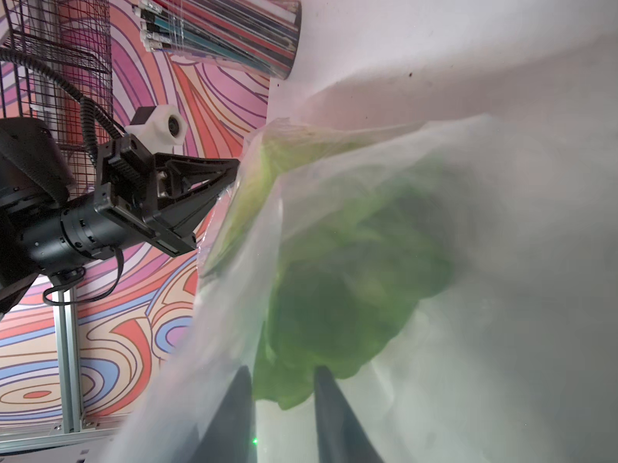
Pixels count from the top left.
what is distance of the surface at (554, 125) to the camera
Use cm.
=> ~7.5 cm
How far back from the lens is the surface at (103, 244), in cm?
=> ~21.6 cm
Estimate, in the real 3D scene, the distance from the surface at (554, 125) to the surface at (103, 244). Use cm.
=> ~28.9 cm
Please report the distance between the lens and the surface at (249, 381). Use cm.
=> ~8.2 cm
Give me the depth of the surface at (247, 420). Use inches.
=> ~2.7 in
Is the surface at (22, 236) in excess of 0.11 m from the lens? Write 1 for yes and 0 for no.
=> 1
